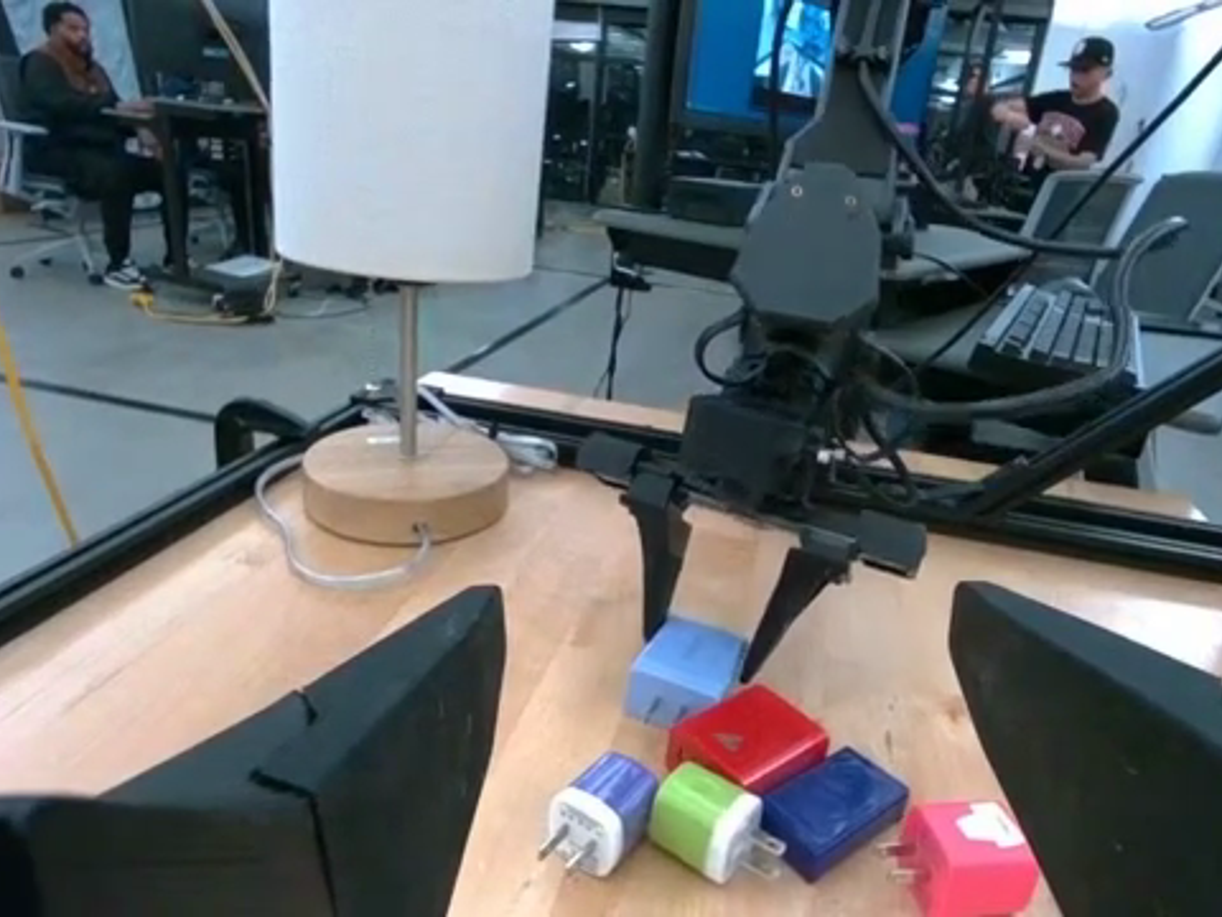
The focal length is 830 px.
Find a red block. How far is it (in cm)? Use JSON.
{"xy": [961, 852], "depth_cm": 29.9}
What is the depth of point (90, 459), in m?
2.543
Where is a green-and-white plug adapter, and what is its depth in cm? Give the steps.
Location: (706, 813)
Opposite edges: (698, 870), (742, 789)
Size in pixels = √((742 − 698)² + (870 − 789)²) = 92 px
True size ≈ 3.3 cm
Depth = focal length × true size ÷ size in pixels = 830 × 3.3 ÷ 92 = 29.8 cm
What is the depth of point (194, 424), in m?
2.881
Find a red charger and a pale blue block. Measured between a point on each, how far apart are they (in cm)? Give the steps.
Red charger: pixel (752, 737), depth ≈ 35.1 cm
Pale blue block: pixel (683, 671), depth ≈ 39.0 cm
Difference in the image plane ≈ 3.3 cm
Depth difference = 39.0 − 35.1 = 3.9 cm
Straight-line distance = √(difference in the image plane² + depth difference²) = √(3.3² + 3.9²) = 5.1 cm
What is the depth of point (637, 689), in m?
0.391
